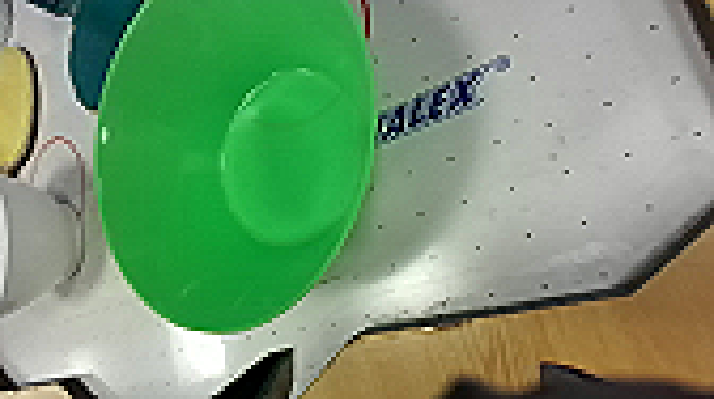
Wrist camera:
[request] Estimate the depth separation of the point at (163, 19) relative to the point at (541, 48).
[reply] 47 mm
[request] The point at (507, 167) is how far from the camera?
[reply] 200 mm
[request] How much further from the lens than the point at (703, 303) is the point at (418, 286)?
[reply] 73 mm
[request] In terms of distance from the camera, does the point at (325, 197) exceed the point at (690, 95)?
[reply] yes
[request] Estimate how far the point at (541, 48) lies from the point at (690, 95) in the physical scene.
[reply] 66 mm
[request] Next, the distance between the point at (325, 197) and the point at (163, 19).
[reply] 152 mm
